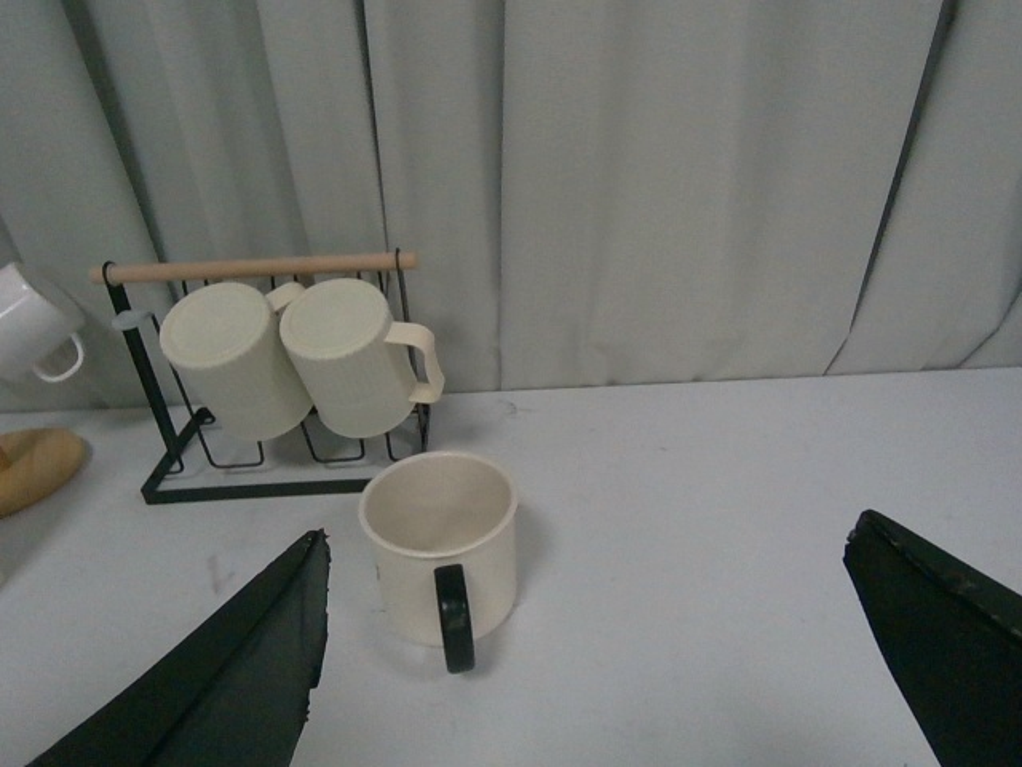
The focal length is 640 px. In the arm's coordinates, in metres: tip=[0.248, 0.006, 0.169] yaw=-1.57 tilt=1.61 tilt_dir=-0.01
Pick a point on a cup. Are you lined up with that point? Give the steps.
Cup: pixel (400, 576)
Going straight down, the gripper lands: below the picture
Error right in the picture ≈ -0.076 m
Error up in the picture ≈ 0.187 m
Picture right, in the arm's axes = (cos(yaw), sin(yaw)) = (cos(-1.57), sin(-1.57)) = (0.001, -1.000)
Picture up, in the arm's axes = (-sin(yaw), cos(yaw)) = (1.000, 0.001)
Move = error right × picture right + error up × picture up = -0.076 × (0.001, -1.000) + 0.187 × (1.000, 0.001) = (0.187, 0.076) m
New position = tip + move = (0.248, 0.006) + (0.187, 0.076) = (0.435, 0.082) m
Length of the move = √(0.187² + 0.076²) = 0.202 m
Lined up (within 0.02 m)? 0.202 ≥ 0.02, so no
